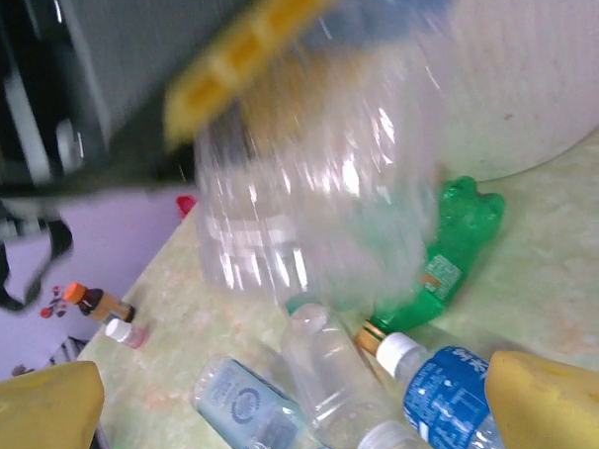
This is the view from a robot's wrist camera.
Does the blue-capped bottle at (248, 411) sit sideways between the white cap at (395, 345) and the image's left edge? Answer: yes
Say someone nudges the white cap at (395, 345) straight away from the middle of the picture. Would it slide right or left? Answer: right
